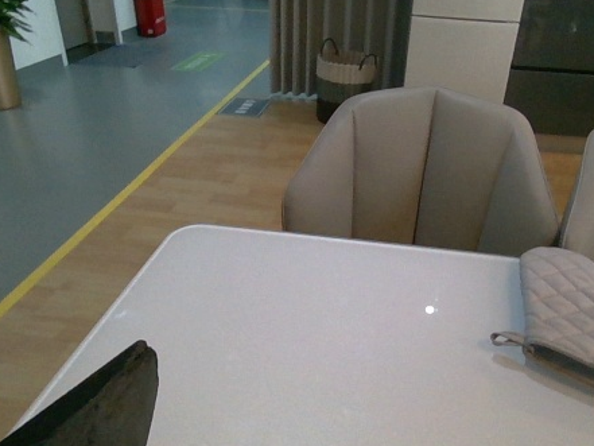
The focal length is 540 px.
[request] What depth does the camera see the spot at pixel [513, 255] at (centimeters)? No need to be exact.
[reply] 88 cm
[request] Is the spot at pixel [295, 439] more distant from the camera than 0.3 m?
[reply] Yes
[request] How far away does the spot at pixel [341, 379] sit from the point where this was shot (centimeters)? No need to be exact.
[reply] 57 cm
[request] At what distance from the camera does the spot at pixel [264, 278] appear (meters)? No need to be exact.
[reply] 0.75 m
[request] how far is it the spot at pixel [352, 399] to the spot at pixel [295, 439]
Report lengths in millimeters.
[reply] 77 mm
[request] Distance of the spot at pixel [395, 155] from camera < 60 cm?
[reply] No
